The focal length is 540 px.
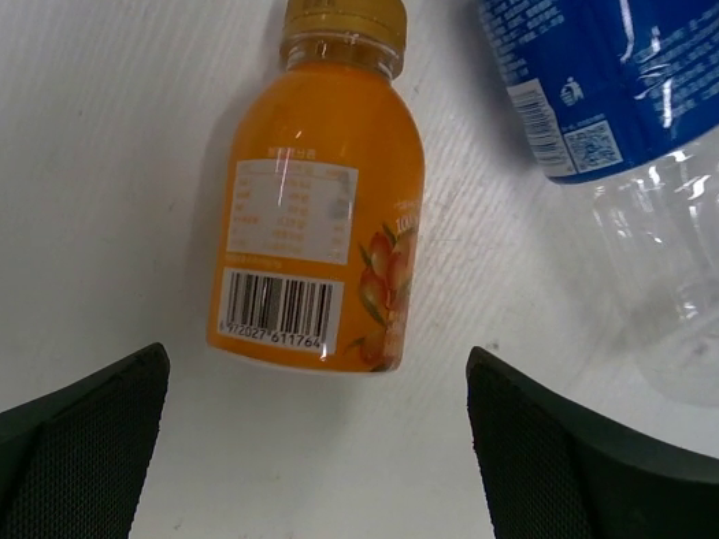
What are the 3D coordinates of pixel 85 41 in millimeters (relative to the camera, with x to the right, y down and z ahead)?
(-98, -82, 191)

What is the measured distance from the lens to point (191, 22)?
193 mm

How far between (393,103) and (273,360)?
8.2 centimetres

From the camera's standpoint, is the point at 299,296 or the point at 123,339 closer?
the point at 299,296

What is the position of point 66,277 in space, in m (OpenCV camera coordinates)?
(-0.117, 0.003, 0.208)

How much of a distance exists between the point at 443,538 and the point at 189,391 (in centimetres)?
13.9

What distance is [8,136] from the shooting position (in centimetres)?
19.5

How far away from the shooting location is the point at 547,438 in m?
0.089

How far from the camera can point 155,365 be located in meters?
0.136

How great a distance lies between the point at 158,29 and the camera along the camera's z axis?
19.3 cm

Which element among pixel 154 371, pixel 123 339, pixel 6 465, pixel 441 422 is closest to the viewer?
pixel 6 465

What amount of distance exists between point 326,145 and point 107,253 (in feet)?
0.372

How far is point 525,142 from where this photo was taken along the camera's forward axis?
213 mm

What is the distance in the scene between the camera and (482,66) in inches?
8.10

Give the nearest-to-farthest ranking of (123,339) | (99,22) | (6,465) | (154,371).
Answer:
1. (6,465)
2. (154,371)
3. (99,22)
4. (123,339)

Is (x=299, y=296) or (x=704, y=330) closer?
(x=299, y=296)

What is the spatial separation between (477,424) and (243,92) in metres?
0.143

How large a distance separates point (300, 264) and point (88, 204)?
11.1cm

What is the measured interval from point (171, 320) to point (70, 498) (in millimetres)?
128

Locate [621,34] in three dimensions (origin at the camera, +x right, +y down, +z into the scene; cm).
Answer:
(6.9, -6.2, 14.8)

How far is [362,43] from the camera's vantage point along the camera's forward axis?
15.7 centimetres

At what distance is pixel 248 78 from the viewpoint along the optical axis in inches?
7.83

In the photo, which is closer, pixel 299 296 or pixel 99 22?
pixel 299 296
